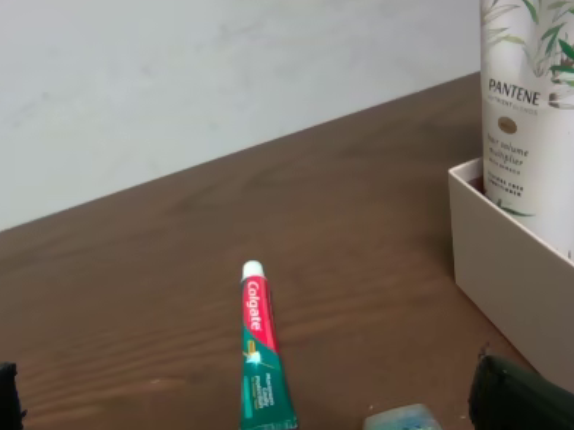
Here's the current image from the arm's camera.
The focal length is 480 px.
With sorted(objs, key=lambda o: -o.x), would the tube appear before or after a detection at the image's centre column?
before

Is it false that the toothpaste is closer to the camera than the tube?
yes

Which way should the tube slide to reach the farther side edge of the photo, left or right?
left

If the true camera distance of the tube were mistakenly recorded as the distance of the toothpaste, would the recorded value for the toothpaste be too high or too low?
too low

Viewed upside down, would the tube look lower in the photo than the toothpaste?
yes

